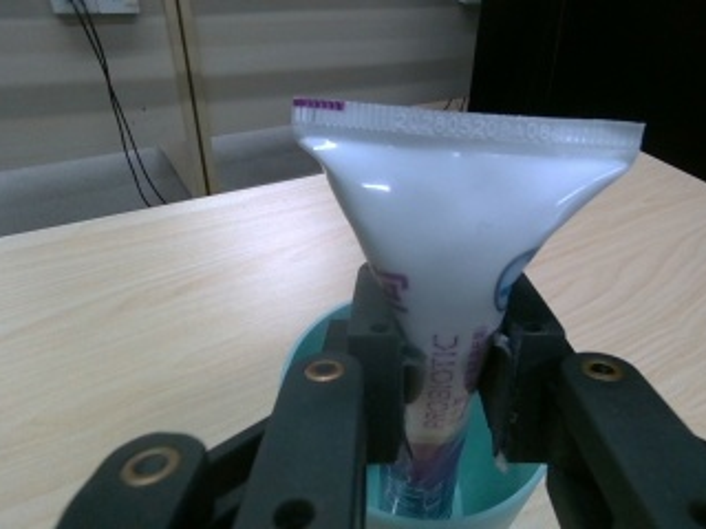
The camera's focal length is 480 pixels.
Q1. I need to know: is the white toothpaste tube at pixel (x=453, y=254) over 0.04 metres from the camera?
A) Yes
B) No
A1. A

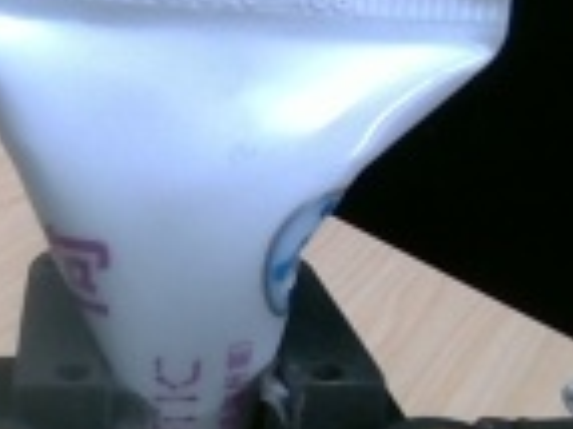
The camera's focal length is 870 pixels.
Q2. I need to know: is the tube at pixel (x=194, y=118) over 0.1 metres from the camera?
A) No
B) Yes
A2. A

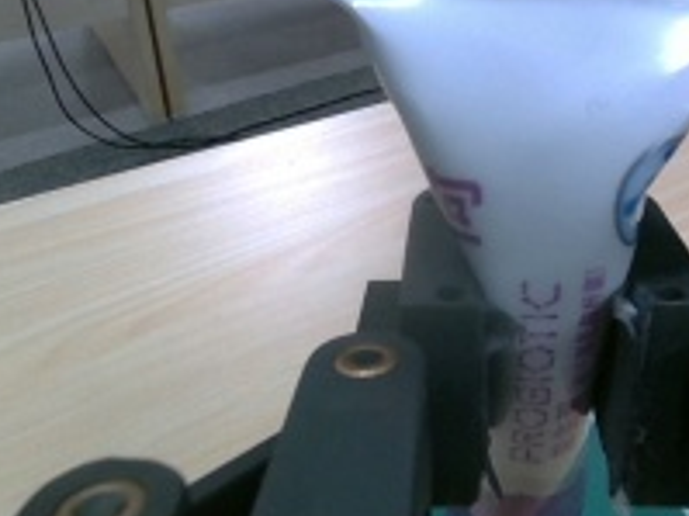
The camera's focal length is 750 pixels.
Q3. I need to know: is the spot at (x=102, y=1) over 2.3 metres from the camera?
A) No
B) Yes
A3. A

